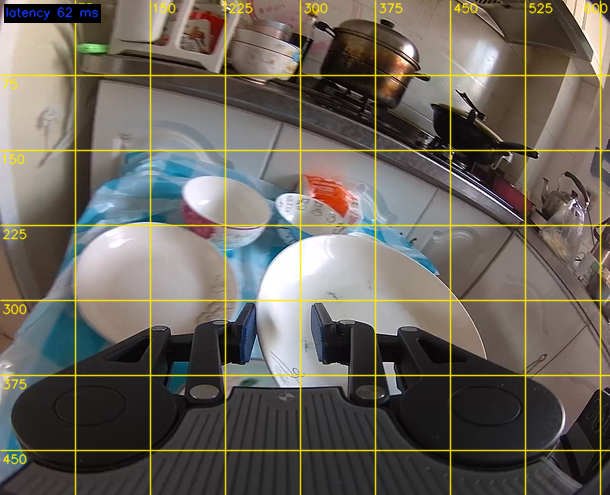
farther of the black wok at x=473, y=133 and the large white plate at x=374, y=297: The black wok.
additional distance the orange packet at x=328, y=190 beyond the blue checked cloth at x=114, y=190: 6.3 inches.
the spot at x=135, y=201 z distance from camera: 14.5 inches.
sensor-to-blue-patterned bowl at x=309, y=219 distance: 18.9 inches.
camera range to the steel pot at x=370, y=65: 22.5 inches.
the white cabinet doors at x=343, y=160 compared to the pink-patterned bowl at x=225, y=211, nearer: The pink-patterned bowl.
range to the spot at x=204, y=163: 20.7 inches.
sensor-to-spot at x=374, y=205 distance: 24.6 inches.
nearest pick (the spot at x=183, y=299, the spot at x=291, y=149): The spot at x=183, y=299.
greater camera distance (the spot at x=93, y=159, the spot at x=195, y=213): The spot at x=93, y=159.
